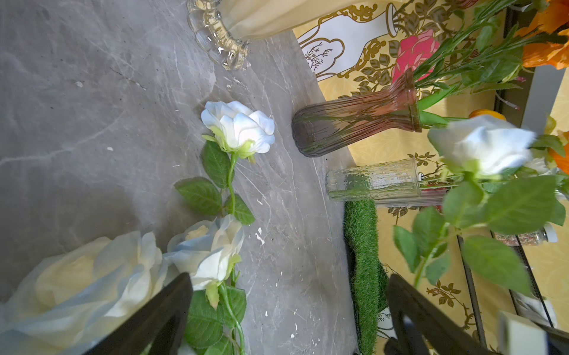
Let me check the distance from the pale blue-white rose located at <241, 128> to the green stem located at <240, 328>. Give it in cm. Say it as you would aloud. Twenty centimetres
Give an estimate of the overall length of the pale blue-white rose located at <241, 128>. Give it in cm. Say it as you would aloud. Nine centimetres
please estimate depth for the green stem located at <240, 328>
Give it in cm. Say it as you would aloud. Twenty-one centimetres
